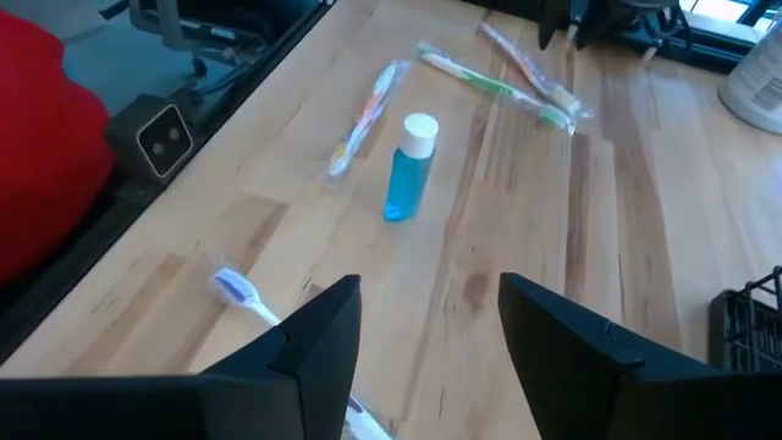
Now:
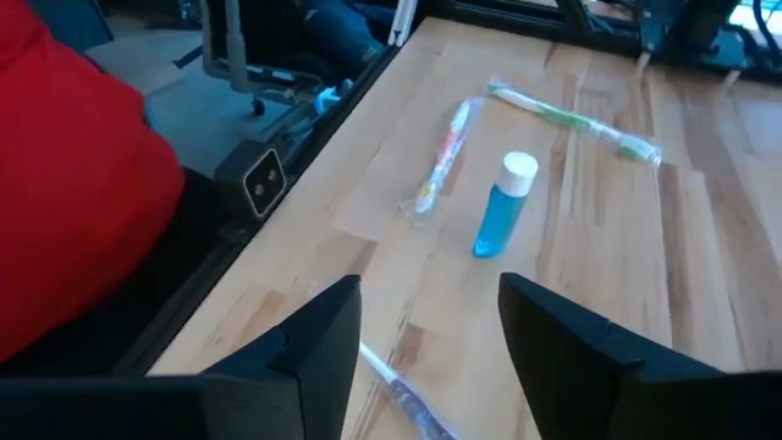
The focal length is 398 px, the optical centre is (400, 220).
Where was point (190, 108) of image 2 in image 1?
[119, 64]
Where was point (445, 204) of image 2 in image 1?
[360, 167]
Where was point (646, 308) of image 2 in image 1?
[546, 268]
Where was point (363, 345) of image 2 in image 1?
[263, 306]
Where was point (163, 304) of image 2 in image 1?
[48, 269]
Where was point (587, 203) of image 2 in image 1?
[501, 169]
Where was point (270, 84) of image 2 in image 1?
[210, 43]
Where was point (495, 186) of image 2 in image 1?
[398, 148]
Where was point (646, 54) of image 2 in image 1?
[574, 26]
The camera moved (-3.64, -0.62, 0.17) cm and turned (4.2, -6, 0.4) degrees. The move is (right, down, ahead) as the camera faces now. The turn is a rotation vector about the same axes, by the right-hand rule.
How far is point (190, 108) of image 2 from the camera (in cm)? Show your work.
Same point in image 1: (119, 64)
Lens distortion: small
With the camera's turn undone = (119, 64) rotated by (-4.2, 6, -0.4) degrees = (182, 107)
Disparity in x = 182 - 190 = -8 px, too small to triangulate
Depth by eye ~ 174.8 cm
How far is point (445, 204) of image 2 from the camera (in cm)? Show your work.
Same point in image 1: (360, 167)
Lens distortion: small
With the camera's turn undone = (360, 167) rotated by (-4.2, 6, -0.4) degrees = (402, 197)
Disparity in x = 402 - 445 = -43 px
Pixels from centre = 402 - 400 = 2 px
Depth = (focal length * move right - pixels from centre * move ahead) / disparity = (398 * (-3.64) - 2 * 0.17) / (-43) = (-1448.72 - 0.34) / (-43) = -1449.06 / (-43) = 33.7 cm
